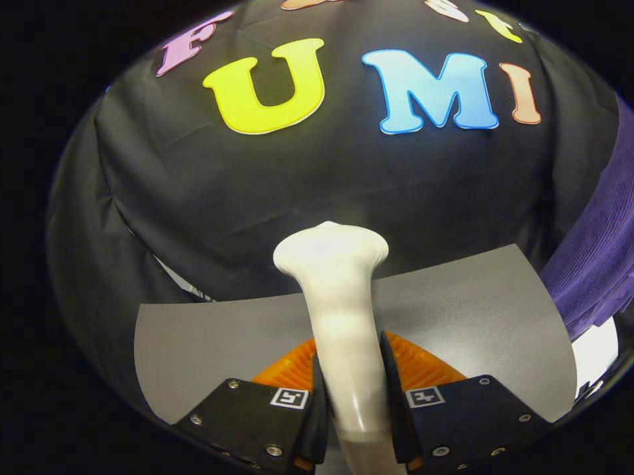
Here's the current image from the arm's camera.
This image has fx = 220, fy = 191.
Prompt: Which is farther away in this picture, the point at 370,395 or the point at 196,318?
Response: the point at 196,318

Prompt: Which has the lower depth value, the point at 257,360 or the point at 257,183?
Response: the point at 257,360

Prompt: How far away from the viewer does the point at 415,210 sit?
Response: 63.7 cm

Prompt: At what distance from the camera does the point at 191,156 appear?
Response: 46.6 cm

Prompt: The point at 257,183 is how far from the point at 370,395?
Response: 57.1 cm

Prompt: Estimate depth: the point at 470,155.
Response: 49.9 cm

